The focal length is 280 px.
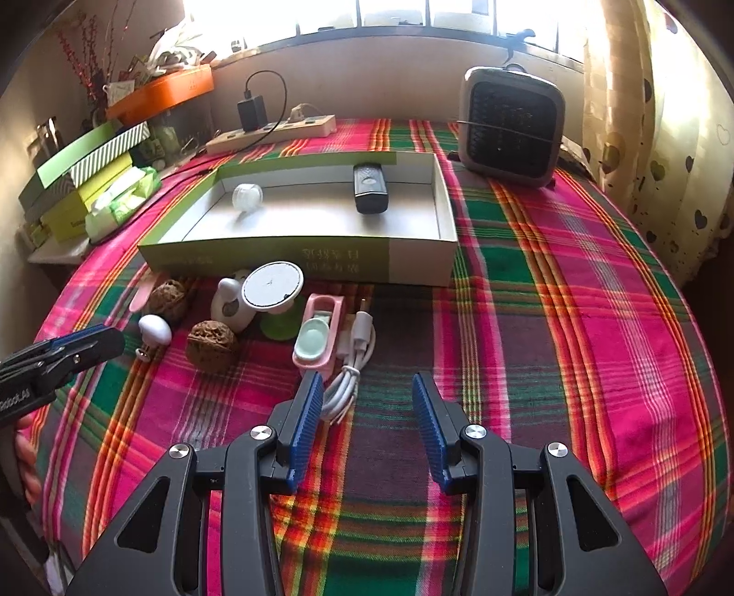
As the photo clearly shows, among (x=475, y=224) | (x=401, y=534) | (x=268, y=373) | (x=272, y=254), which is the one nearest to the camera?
(x=401, y=534)

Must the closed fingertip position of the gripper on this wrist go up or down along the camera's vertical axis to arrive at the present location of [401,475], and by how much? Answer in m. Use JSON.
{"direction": "down", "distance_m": 0.035}

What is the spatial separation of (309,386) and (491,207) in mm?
230

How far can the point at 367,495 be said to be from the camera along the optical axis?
10.0cm

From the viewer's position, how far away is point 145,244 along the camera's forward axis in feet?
0.586

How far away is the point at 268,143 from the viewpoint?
42.1 centimetres

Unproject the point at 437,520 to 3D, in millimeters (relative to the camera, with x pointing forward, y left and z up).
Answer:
(90, -30, -88)

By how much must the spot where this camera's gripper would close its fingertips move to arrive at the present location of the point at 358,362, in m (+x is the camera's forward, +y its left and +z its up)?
(0.006, 0.004, 0.010)

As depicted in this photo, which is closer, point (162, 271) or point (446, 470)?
point (446, 470)

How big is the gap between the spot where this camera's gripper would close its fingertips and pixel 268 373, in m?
0.053

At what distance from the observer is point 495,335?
0.483ft

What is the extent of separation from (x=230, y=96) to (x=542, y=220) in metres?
0.705

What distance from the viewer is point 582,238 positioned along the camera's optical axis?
0.205 meters

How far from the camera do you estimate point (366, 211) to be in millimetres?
218

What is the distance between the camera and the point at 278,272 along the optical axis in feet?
0.472

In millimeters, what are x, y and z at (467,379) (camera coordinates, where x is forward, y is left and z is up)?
(132, -51, -36)

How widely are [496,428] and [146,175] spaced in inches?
21.55

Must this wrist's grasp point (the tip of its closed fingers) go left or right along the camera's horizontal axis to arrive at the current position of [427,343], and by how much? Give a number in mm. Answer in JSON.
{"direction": "right", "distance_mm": 32}

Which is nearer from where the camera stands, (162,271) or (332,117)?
(162,271)

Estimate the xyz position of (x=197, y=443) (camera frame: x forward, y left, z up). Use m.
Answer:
(0.114, 0.086, -0.070)

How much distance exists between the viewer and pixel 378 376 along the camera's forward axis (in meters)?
0.137

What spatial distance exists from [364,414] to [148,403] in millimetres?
131

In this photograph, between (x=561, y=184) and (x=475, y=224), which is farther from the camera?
(x=561, y=184)

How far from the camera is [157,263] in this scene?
18.6cm

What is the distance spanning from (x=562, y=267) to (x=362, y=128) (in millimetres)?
417

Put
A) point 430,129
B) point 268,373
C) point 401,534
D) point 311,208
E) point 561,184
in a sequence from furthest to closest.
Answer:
point 430,129 > point 561,184 > point 311,208 > point 268,373 > point 401,534

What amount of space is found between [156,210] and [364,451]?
399 millimetres
